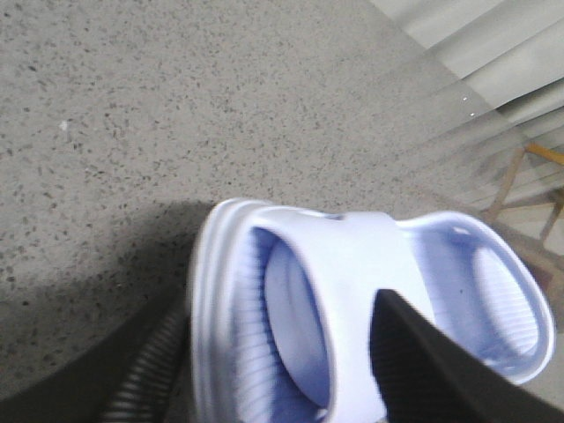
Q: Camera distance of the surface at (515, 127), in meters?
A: 0.90m.
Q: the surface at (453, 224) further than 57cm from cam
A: No.
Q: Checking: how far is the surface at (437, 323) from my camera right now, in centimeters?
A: 24cm.
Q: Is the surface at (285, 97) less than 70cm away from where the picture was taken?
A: Yes.
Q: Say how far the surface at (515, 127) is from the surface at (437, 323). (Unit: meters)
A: 0.79m.
